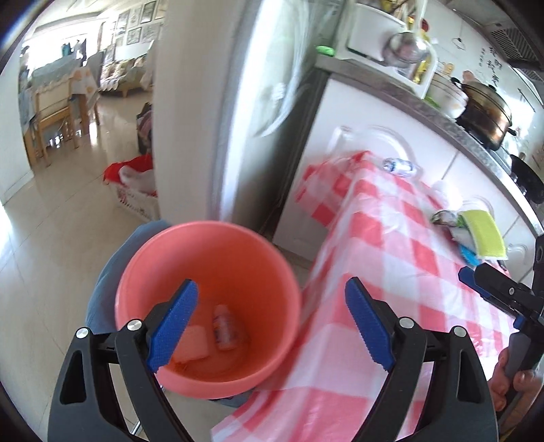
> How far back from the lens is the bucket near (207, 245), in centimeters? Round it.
Approx. 29cm
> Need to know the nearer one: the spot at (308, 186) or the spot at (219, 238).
The spot at (219, 238)
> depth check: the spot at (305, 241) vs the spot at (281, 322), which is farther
The spot at (305, 241)
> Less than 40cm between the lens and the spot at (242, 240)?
Yes
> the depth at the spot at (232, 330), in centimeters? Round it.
Approx. 34cm
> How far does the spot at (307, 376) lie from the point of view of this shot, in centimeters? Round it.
Approx. 12cm
